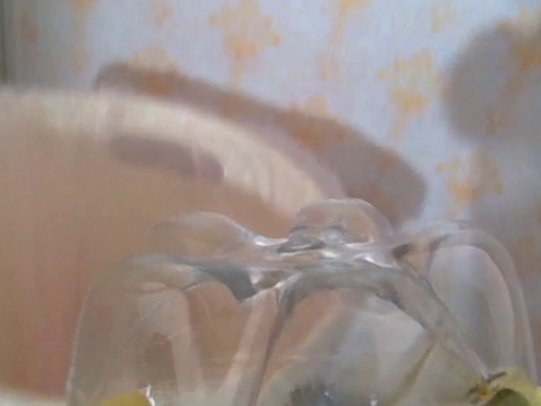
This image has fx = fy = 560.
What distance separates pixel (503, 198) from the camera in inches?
About 18 inches
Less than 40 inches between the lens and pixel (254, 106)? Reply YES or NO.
YES
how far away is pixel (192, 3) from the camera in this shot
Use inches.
About 18 inches
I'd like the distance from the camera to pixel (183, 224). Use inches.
About 17 inches
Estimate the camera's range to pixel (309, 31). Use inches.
About 17 inches
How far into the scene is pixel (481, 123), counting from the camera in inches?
About 17 inches
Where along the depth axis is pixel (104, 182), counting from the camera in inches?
About 16 inches
